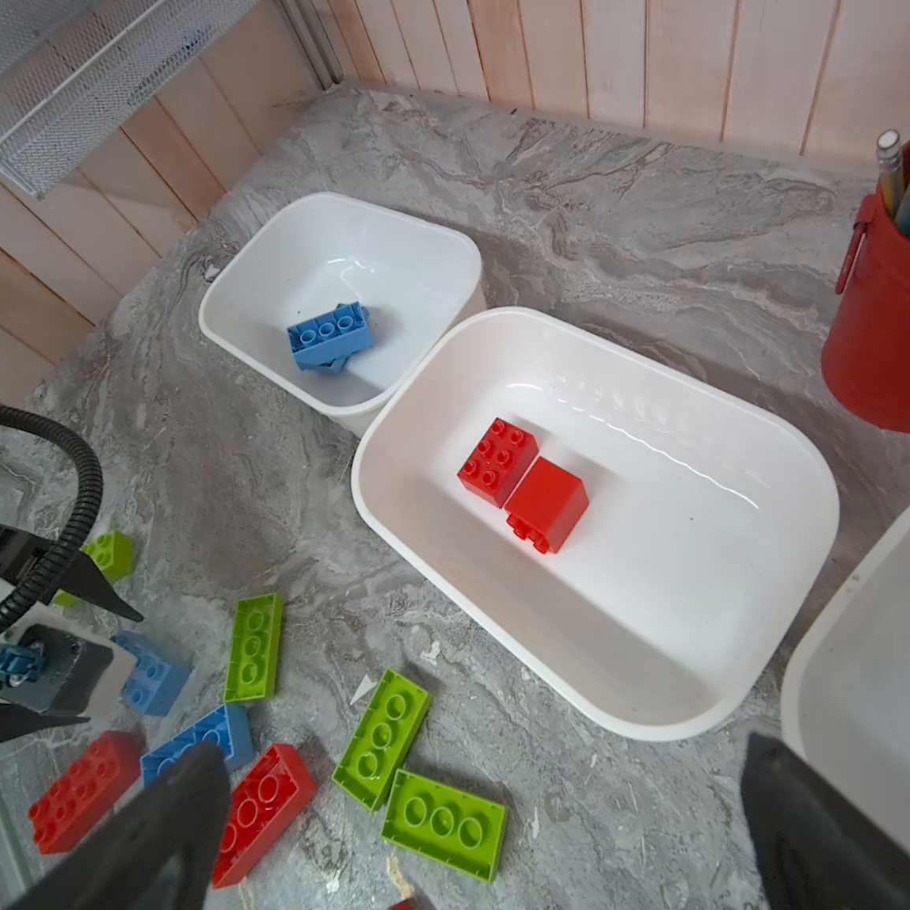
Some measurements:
- Would the test x > width / 2 evaluate to true for the lime green lego located at 257,622?
a) yes
b) no
- b
- Is pulling the lime green lego located at 257,622 to the right in the photo a way to move it away from the green brick located at 399,704?
a) yes
b) no
- b
